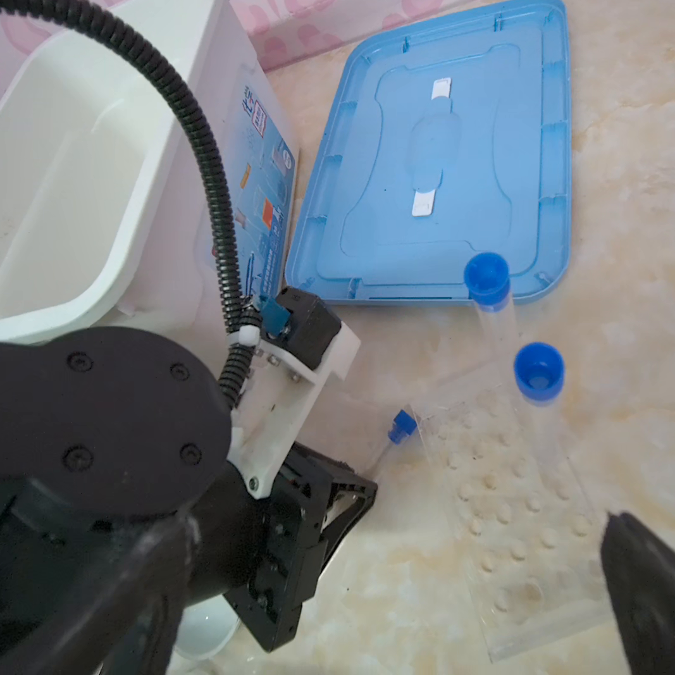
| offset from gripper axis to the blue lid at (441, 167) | right by 49 mm, up by 10 mm |
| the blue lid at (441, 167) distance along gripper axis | 341 mm |
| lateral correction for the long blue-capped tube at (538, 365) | right |
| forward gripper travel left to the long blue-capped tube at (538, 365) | 51 mm |
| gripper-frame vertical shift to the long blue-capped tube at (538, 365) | up by 8 mm |
